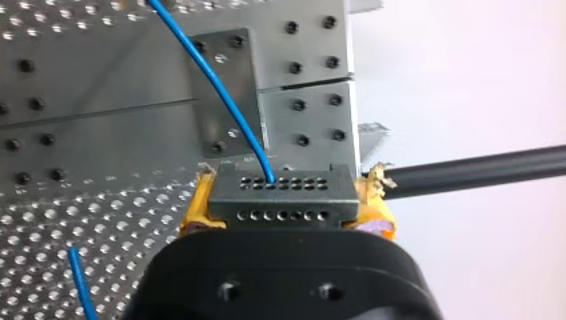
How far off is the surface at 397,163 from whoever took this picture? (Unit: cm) about 39.0 centimeters
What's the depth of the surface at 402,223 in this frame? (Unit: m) about 0.403 meters
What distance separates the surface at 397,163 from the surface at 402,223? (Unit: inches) about 2.4 inches
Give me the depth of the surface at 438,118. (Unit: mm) about 386 millimeters
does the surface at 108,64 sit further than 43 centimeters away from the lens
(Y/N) N
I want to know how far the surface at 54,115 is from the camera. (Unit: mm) about 334 millimeters
